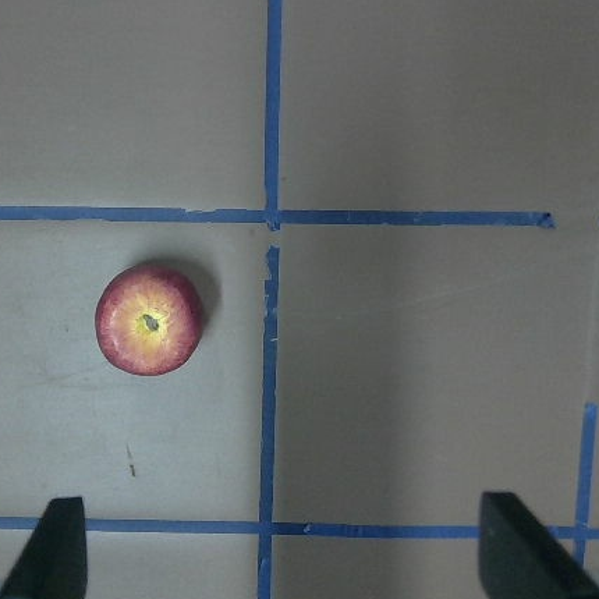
Q1. whats the distance to the red apple at (148, 316) from the gripper fingers
Reply in plain English.
A1. Around 0.271 m to the red apple at (148, 316).

